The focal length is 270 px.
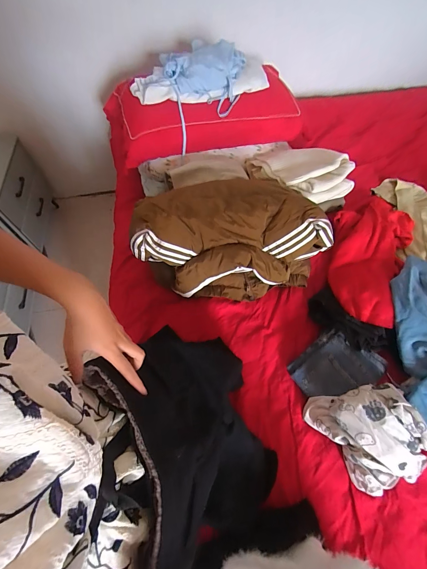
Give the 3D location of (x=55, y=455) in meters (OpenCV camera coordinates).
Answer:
(-0.108, 0.117, 0.183)

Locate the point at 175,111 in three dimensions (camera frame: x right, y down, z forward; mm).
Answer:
(-131, -590, 914)

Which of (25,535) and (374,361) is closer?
(25,535)

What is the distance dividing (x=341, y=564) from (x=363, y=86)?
1.752m

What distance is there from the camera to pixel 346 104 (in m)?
1.228

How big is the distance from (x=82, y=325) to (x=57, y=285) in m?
0.055

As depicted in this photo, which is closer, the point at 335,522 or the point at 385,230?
the point at 335,522

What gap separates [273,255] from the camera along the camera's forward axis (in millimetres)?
699

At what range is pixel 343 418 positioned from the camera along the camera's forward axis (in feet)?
1.924

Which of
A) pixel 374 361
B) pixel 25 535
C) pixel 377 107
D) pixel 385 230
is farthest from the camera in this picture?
pixel 377 107

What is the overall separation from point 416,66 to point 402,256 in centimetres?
102.7

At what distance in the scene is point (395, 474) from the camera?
553 millimetres

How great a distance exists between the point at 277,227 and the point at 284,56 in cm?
89.7

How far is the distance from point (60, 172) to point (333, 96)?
1586 millimetres

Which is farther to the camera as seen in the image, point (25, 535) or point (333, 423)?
point (333, 423)

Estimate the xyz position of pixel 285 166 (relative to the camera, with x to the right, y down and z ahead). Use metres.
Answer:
(0.246, -0.407, 0.923)

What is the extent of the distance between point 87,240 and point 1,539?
6.087 ft

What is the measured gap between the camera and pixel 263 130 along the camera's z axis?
964mm

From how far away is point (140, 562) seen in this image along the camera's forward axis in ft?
0.973

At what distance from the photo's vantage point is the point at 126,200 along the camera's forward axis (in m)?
1.030

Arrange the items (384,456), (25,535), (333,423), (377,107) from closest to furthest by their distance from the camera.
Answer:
1. (25,535)
2. (384,456)
3. (333,423)
4. (377,107)

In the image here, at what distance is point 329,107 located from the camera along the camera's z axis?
119.1 centimetres

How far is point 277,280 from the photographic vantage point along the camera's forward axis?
2.353 feet
